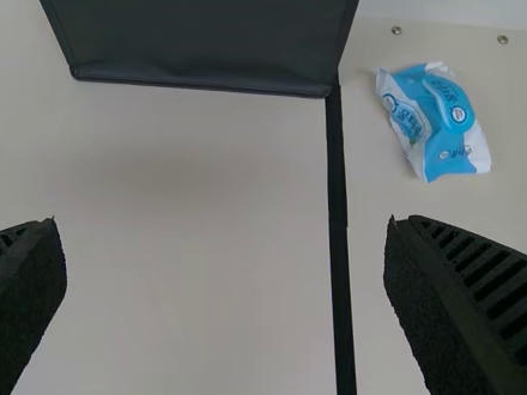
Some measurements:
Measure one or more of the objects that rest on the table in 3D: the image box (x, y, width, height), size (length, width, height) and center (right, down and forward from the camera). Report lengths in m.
blue and white packet: [376, 62, 115, 121], [0.131, 0.085, 0.068], [0.178, -0.083, 0.497] m

